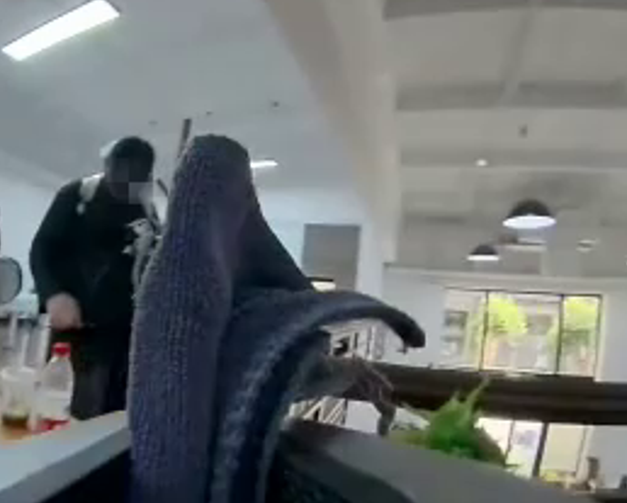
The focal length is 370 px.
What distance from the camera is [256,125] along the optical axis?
489.0 centimetres

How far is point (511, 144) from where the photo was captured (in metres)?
4.64

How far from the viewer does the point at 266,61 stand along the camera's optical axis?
365.3 centimetres

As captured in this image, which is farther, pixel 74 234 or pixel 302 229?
pixel 302 229

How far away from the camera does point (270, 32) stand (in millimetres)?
3229

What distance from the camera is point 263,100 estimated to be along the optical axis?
4.35 meters

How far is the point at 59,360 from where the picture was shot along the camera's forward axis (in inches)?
22.15

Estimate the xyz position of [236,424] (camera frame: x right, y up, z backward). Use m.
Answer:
(-0.015, -0.038, -0.076)

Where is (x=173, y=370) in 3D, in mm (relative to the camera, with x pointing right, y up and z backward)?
(-28, -25, -71)

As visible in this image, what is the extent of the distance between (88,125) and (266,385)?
19.648 ft

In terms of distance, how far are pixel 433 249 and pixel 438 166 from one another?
1745 millimetres

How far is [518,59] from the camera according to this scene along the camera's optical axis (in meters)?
3.31

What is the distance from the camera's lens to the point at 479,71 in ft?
11.84

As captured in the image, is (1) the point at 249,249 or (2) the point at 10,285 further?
(2) the point at 10,285

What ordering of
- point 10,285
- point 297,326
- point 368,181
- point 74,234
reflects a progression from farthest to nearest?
1. point 368,181
2. point 74,234
3. point 10,285
4. point 297,326

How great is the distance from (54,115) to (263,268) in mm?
5947

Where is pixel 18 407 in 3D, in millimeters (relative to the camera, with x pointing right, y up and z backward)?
(-598, -351, -582)

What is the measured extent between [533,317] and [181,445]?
6.14 meters

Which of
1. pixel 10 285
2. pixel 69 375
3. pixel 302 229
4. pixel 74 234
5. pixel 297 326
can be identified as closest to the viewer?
pixel 297 326

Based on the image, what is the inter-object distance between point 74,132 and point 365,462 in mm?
6293

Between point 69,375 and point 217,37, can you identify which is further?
point 217,37

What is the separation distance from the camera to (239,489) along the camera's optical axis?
0.248 ft

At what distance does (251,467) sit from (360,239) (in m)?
5.19
